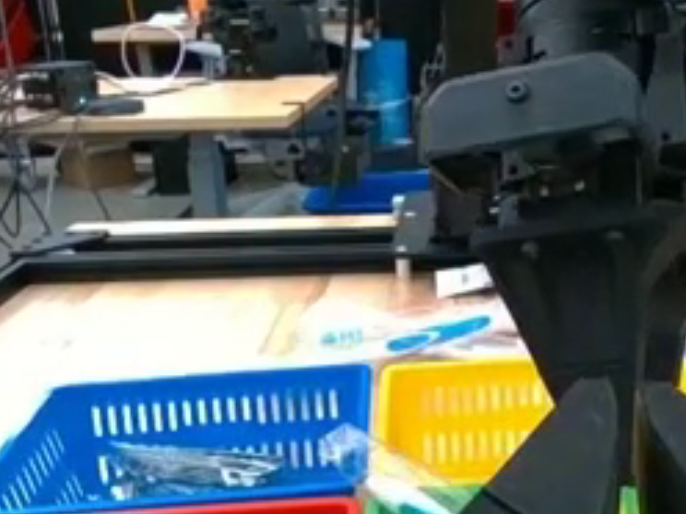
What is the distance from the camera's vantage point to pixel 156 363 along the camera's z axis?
0.619m

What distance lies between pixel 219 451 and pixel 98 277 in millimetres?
381

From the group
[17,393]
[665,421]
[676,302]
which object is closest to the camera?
[665,421]

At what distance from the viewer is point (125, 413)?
453mm

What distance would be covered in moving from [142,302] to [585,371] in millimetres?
537

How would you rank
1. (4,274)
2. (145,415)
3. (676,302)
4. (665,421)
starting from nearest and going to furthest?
(665,421) → (676,302) → (145,415) → (4,274)

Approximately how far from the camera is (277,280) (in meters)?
0.755

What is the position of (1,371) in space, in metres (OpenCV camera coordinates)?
(-0.211, 0.074, 0.631)

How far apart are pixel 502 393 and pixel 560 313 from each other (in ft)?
0.648

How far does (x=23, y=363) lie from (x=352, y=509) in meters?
0.372

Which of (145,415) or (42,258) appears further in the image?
(42,258)

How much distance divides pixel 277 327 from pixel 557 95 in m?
0.461

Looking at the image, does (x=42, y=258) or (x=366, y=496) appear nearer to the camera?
(x=366, y=496)

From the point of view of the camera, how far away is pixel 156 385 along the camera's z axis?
0.450 meters

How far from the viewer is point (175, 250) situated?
81.1 cm

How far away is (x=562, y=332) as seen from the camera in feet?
0.804

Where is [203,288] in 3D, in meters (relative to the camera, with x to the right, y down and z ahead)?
(-0.105, 0.026, 0.753)

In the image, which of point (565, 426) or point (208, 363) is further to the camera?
point (208, 363)

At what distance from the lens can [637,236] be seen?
0.236m

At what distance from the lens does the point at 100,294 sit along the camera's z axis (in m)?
0.756

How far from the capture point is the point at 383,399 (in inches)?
16.36

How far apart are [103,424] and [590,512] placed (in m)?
0.410

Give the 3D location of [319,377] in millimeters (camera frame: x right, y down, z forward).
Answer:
(-9, 58, 441)
